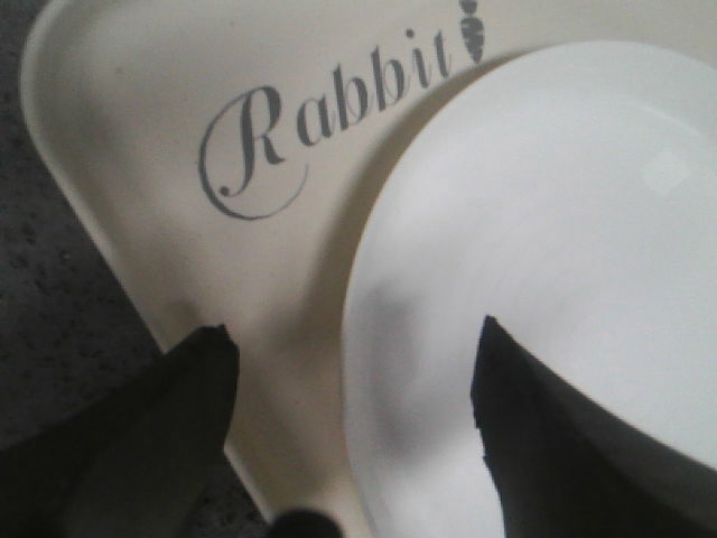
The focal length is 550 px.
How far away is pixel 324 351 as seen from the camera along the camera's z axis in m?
0.150

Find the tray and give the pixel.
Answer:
(147, 90)

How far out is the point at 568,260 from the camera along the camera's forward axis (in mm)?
175

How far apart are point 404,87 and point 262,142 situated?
0.150 ft

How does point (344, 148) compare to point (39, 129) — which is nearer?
point (39, 129)

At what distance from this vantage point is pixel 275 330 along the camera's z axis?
14.7cm

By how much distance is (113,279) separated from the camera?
0.457ft

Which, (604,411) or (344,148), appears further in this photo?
(344,148)

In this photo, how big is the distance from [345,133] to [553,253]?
76mm

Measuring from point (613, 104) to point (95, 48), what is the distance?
0.154 metres

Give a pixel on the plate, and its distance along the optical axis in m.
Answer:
(560,225), 0.175 m

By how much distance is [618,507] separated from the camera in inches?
2.73

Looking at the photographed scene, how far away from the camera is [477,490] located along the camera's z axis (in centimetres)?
15.8

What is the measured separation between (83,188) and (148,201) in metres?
0.016

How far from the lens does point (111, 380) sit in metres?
0.137

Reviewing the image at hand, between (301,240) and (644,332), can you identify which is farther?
(644,332)

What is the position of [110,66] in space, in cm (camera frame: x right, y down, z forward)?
(-6.3, -4.5, 14.1)

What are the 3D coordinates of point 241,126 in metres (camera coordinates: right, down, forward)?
(-0.032, -0.032, 0.150)

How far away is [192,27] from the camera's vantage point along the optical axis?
14.9 centimetres
